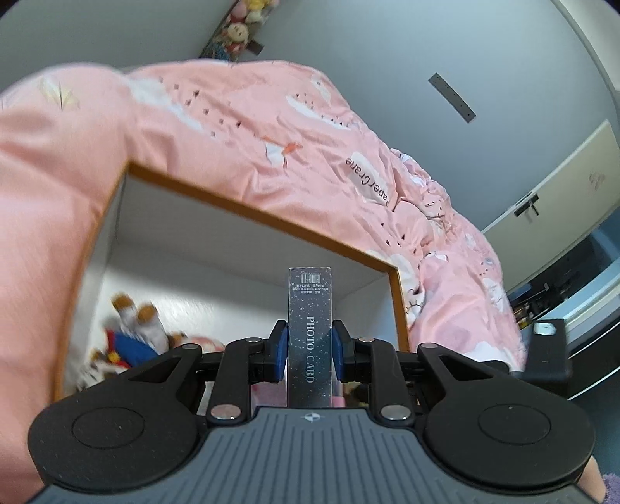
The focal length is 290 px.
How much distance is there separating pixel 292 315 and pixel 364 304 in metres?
0.221

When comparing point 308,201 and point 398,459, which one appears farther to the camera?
point 308,201

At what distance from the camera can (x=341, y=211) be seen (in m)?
0.463

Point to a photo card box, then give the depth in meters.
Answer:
[310,334], 0.144 meters

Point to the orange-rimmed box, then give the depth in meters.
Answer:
[271, 217], 0.242 meters

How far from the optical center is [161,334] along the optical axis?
0.206 meters

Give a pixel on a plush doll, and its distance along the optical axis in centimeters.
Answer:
[132, 329], 18.7 centimeters

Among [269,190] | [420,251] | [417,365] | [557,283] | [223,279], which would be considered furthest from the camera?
[557,283]

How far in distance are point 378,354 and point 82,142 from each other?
0.278m

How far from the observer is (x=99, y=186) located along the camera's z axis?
0.200 m

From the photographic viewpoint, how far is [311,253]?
0.292m

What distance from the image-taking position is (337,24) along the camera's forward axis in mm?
1518

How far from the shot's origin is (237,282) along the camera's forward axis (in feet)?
1.056

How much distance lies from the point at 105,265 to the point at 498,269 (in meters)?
1.613

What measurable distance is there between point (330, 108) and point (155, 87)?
0.809 meters

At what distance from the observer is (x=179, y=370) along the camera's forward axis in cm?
7.7

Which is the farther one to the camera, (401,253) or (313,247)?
(401,253)

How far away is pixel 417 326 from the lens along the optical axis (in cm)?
47.6

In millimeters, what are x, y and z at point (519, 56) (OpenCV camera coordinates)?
(1502, -1474, 1272)

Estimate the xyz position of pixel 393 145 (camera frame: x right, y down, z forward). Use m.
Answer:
(0.605, -0.856, 1.985)
